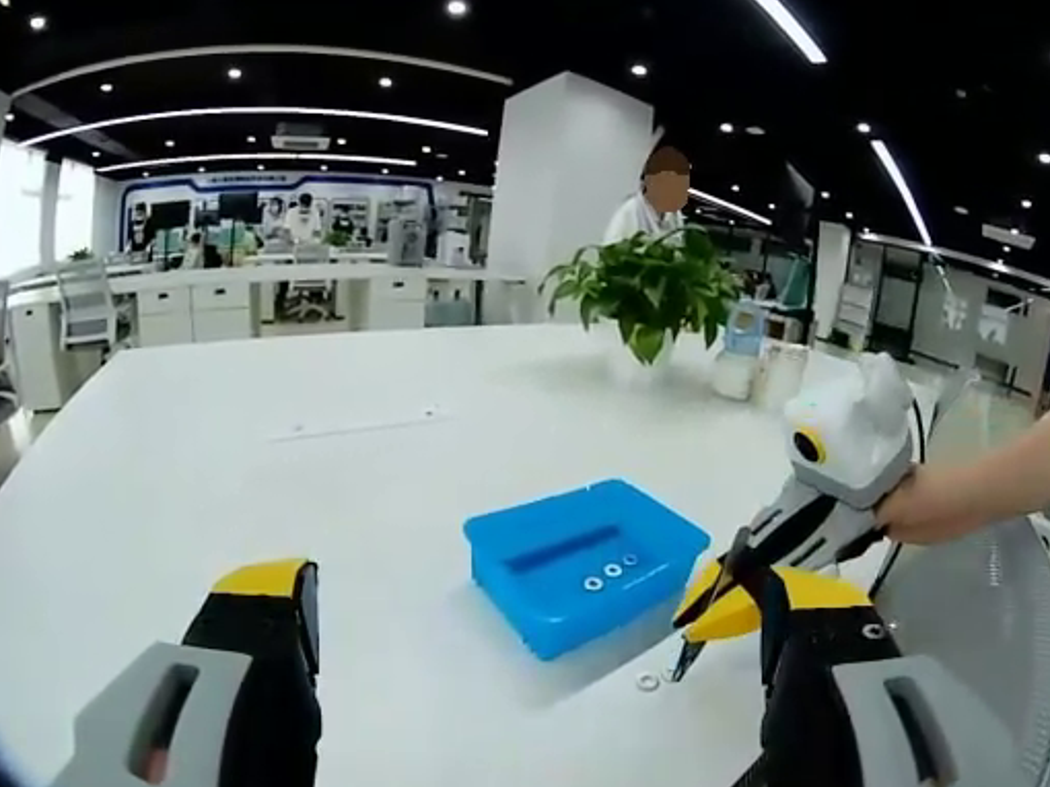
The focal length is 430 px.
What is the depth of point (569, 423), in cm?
65.6
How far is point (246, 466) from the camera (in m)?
0.407
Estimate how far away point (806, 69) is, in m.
2.191
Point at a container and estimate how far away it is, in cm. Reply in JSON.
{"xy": [573, 565], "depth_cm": 34.5}
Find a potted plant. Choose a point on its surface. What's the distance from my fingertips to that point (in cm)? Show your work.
Where the fingertips would meet: at (557, 561), depth: about 11.6 cm
Potted plant: at (666, 287), depth: about 75.8 cm
Forward = object depth - fingertip depth = 75.8 - 11.6 = 64.2 cm
Right of the fingertips: about 21.6 cm
Down from the fingertips: about -18.8 cm
Distance = sqrt(forward^2 + right^2 + down^2) = sqrt(64.2^2 + 21.6^2 + (-18.8)^2) = 70.3 cm
